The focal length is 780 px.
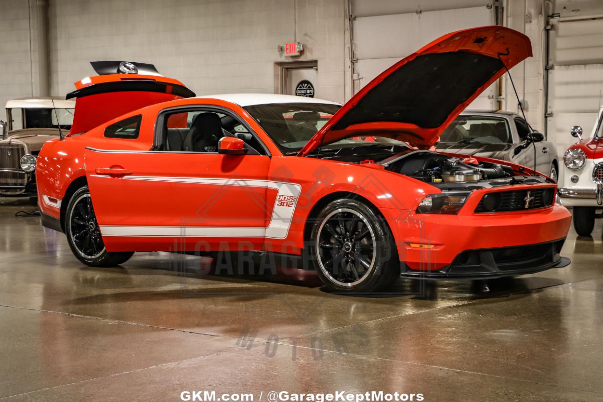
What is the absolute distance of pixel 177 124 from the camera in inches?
273

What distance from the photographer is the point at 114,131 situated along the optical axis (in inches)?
271

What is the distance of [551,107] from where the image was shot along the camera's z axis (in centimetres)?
1443

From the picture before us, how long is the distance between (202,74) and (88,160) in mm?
12075

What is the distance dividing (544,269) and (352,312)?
149cm

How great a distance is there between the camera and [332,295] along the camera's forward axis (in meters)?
5.55

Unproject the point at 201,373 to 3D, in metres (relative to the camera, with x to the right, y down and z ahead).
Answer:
(-0.47, 0.81, 3.65)

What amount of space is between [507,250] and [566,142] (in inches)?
388

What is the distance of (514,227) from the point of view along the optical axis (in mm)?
5224

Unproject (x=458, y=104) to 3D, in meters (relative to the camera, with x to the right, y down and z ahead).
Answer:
(1.31, -0.80, 6.49)

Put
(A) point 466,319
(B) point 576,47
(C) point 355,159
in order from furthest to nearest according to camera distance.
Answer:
(B) point 576,47 > (C) point 355,159 > (A) point 466,319

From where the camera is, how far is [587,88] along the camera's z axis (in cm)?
1413

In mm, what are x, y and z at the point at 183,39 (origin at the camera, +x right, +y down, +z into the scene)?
(-2789, -3800, 18341)

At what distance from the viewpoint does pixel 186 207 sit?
6.03 meters

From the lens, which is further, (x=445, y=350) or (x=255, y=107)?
(x=255, y=107)

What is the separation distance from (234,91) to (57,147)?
36.0ft

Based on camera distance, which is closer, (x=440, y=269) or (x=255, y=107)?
(x=440, y=269)

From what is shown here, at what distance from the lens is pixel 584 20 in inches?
554

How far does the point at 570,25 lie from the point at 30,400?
42.9 ft

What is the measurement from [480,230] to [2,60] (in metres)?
18.7

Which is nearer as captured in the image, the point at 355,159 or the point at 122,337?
the point at 122,337

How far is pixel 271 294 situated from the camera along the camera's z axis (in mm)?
5619

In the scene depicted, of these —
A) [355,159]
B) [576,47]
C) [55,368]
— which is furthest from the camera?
[576,47]
